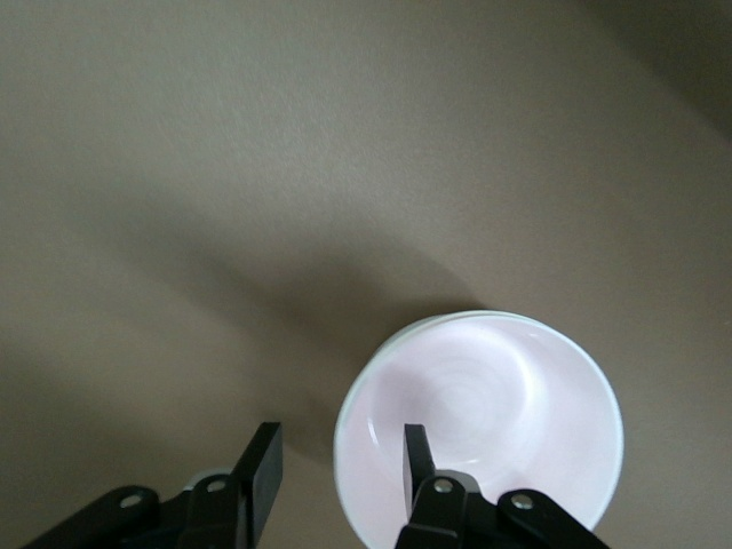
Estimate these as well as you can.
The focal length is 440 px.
The lateral shift required before the jaws line up with the white bowl at (517,408) is 84 millimeters right.
The white bowl at (517,408) lies ahead of the gripper tips, along the gripper axis, by 57 millimeters.
